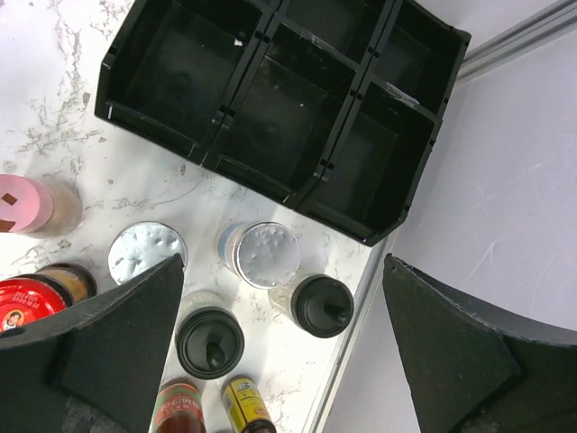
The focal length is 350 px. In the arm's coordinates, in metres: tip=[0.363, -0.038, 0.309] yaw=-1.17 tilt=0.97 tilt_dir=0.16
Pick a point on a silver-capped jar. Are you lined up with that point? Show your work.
Silver-capped jar: pixel (261, 252)
Spot straight below the gripper: (204, 250)
Offset right in the image ≈ 0.030 m
Offset up in the image ≈ 0.001 m
Image right, in the arm's axes = (cos(yaw), sin(yaw)) = (cos(-1.17), sin(-1.17)) = (0.390, -0.921)
Image up, in the arm's axes = (-sin(yaw), cos(yaw)) = (0.921, 0.390)
Move = offset right * image right + offset up * image up = 0.030 * (0.390, -0.921) + 0.001 * (0.921, 0.390) = (0.013, -0.027) m
New position = tip + move = (0.363, -0.038) + (0.013, -0.027) = (0.376, -0.065) m
Distance to move = sqrt(0.013^2 + (-0.027)^2) = 0.030 m
Lined up (within 0.02 m)? 0.030 >= 0.02, so no
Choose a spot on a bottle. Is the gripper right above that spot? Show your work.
Bottle: pixel (177, 408)
Spot straight below the gripper: (204, 250)
Offset right in the image ≈ -0.033 m
Offset up in the image ≈ -0.153 m
Image right, in the arm's axes = (cos(yaw), sin(yaw)) = (cos(-1.17), sin(-1.17)) = (0.390, -0.921)
Image up, in the arm's axes = (-sin(yaw), cos(yaw)) = (0.921, 0.390)
Move = offset right * image right + offset up * image up = -0.033 * (0.390, -0.921) + (-0.153) * (0.921, 0.390) = (-0.154, -0.029) m
New position = tip + move = (0.363, -0.038) + (-0.154, -0.029) = (0.209, -0.067) m
Distance to move = sqrt((-0.154)^2 + (-0.029)^2) = 0.157 m
Lined up (within 0.02 m)? 0.157 >= 0.02, so no
